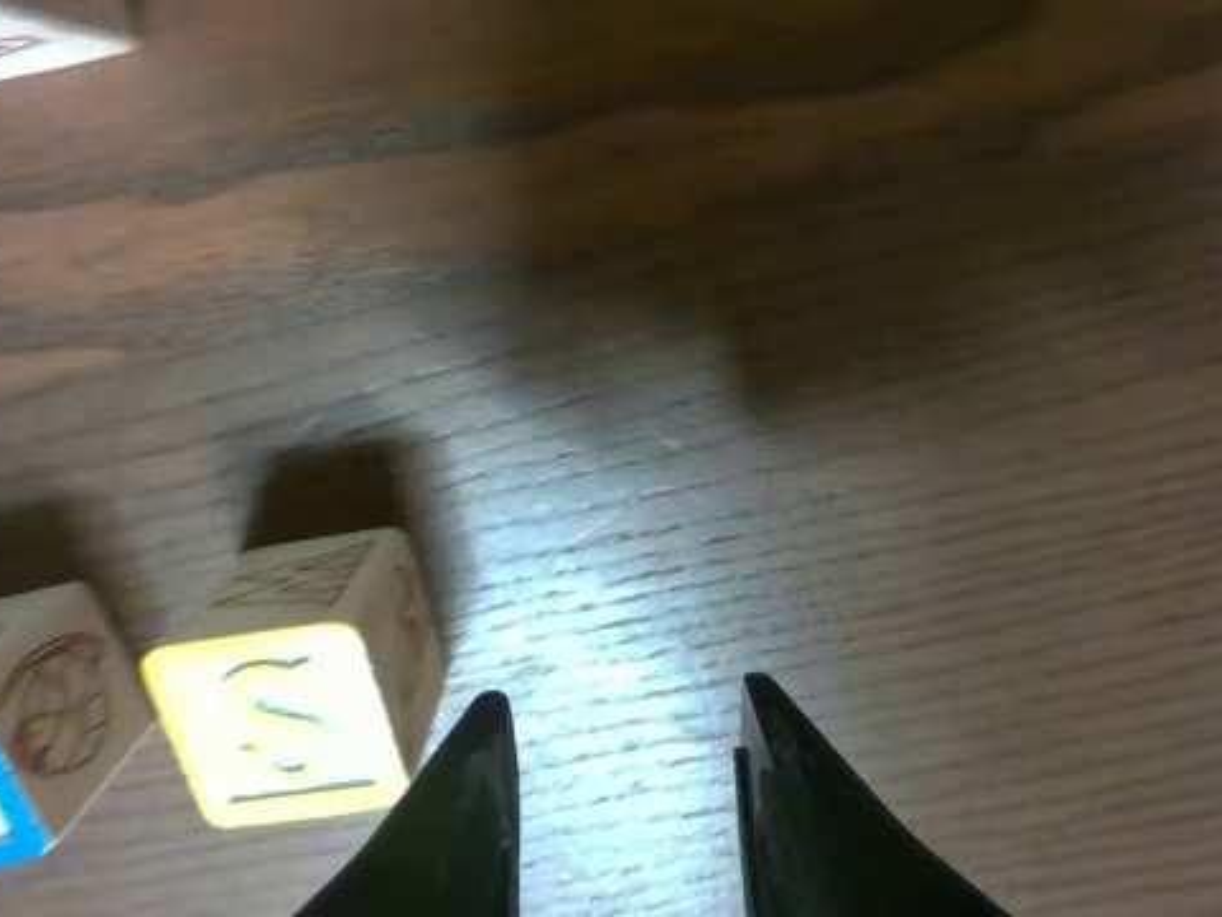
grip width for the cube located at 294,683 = 4.2 cm.
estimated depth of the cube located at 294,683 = 11.0 cm.
